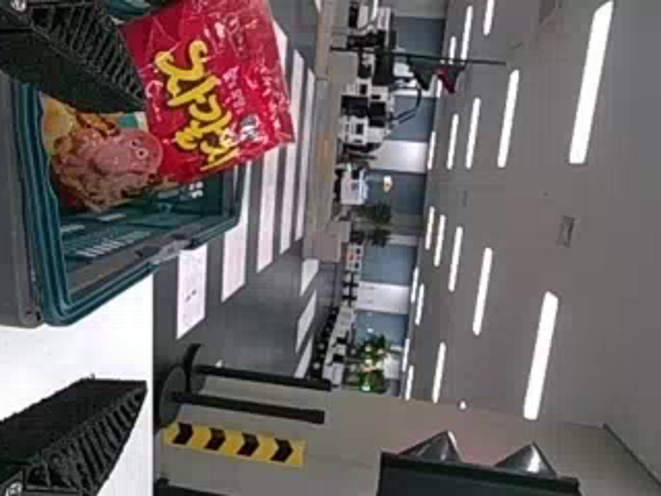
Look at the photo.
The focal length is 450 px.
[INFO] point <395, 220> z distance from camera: 1303.9 cm
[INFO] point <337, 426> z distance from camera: 268.9 cm
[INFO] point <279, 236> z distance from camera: 498.3 cm
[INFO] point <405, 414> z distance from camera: 291.0 cm
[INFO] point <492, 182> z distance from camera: 663.0 cm
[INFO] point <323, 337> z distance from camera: 1066.9 cm
